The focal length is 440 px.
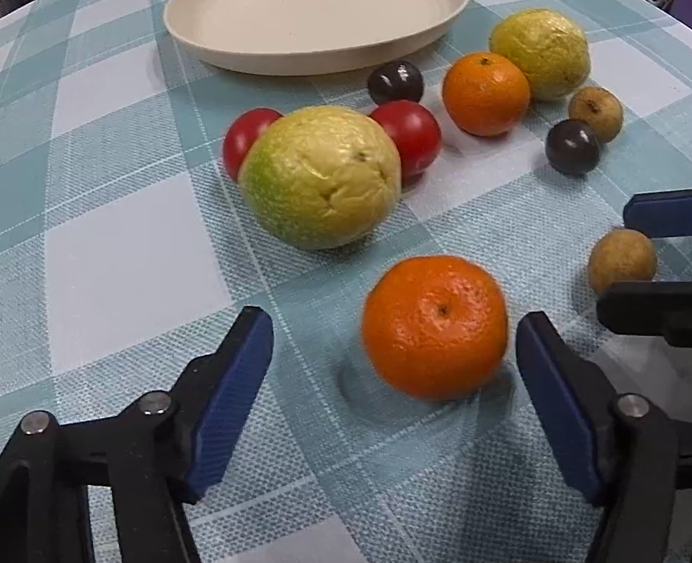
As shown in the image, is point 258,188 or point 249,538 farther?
point 258,188

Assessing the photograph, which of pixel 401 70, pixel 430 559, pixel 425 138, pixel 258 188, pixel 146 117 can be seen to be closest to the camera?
pixel 430 559

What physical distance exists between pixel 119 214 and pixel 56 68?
0.220 m

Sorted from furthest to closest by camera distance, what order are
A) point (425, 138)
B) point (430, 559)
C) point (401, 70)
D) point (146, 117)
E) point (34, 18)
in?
point (34, 18), point (146, 117), point (401, 70), point (425, 138), point (430, 559)

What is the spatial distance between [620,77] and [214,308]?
29.8cm

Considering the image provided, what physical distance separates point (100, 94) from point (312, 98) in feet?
0.536

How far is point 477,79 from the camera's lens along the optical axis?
19.3cm

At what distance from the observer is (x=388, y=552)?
12.5cm

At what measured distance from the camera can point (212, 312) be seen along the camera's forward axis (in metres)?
0.176

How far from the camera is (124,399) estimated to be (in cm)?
15.6

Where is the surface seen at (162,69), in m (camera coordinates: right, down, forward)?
(-0.137, -0.145, 0.272)

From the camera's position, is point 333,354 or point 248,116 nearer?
point 333,354

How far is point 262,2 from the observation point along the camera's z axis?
30.4 cm

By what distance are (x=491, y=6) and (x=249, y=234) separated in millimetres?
284

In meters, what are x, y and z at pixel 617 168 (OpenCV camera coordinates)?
(0.147, -0.056, 0.201)

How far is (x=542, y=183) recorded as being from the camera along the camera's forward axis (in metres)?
0.200

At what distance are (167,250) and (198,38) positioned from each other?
182 millimetres

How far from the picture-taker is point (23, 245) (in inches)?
7.75

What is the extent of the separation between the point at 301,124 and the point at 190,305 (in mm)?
87

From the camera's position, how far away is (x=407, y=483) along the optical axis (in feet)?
0.449

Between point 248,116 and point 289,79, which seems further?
point 289,79

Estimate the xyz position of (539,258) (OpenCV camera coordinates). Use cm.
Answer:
(8.3, -0.8, 17.7)

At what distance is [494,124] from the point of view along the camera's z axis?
20.2 centimetres
